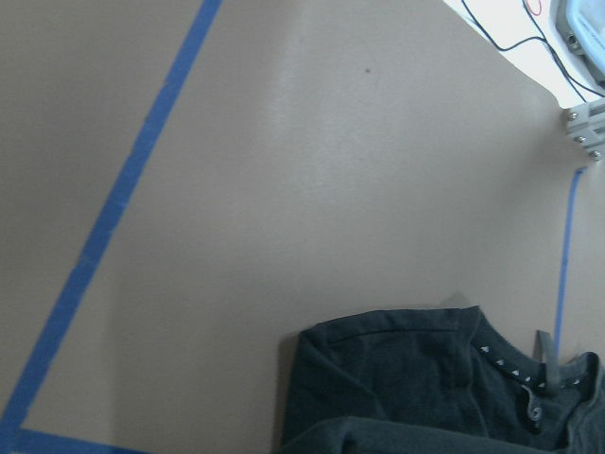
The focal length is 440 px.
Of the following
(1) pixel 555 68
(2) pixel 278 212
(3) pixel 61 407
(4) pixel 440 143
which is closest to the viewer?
(3) pixel 61 407

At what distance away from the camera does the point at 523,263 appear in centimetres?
39.9

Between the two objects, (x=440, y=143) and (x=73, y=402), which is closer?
(x=73, y=402)

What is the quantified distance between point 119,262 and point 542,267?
37.1 centimetres

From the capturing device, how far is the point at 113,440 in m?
0.213

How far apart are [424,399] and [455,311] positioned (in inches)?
2.74

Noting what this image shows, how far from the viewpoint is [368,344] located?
292 mm

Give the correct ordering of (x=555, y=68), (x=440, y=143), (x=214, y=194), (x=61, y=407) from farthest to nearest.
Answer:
(x=555, y=68), (x=440, y=143), (x=214, y=194), (x=61, y=407)

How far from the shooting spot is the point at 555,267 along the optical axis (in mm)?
426

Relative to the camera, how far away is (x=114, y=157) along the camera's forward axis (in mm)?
231

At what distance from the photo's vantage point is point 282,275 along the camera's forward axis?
0.273 m

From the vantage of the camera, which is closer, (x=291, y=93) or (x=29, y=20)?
(x=29, y=20)

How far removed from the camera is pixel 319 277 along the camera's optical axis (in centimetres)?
28.7

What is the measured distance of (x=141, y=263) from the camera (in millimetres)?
231

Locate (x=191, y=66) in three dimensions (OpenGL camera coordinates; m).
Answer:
(-0.066, 0.097, -0.261)

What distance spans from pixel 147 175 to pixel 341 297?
144 mm

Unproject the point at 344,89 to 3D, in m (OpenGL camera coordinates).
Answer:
(0.030, 0.102, -0.320)

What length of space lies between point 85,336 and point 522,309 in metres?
0.347

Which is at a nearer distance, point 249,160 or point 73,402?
point 73,402

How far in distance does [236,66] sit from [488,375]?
294mm

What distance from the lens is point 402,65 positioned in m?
0.355

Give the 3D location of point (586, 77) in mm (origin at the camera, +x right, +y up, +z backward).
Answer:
(478, 257, -738)

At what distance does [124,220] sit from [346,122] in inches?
6.62
